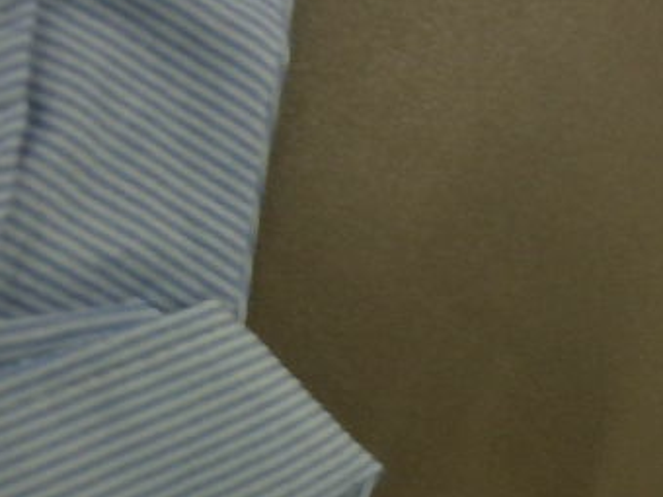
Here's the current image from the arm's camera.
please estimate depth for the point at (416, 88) ~170 millimetres
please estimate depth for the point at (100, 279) ~148 millimetres
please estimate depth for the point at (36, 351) ~142 millimetres
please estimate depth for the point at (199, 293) ~153 millimetres
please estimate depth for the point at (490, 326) ~176 millimetres
